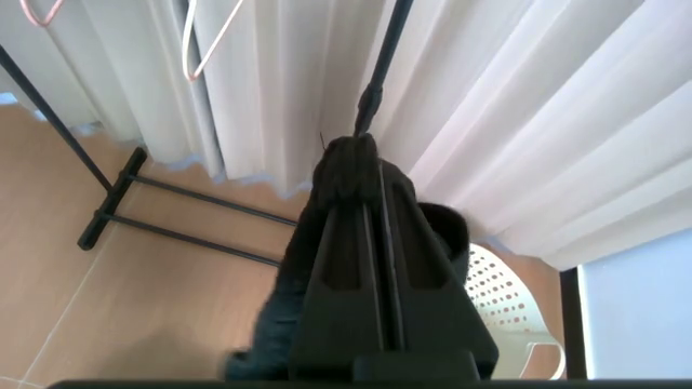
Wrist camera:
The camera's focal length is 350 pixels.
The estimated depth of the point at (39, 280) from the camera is 1082 millimeters.
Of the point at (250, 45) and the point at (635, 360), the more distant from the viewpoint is the point at (635, 360).
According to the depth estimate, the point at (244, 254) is 1226 millimeters from the camera.
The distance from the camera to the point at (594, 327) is 1178 millimeters.
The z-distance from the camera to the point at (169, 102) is 1063 millimeters.
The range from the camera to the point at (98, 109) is 1155 millimeters.
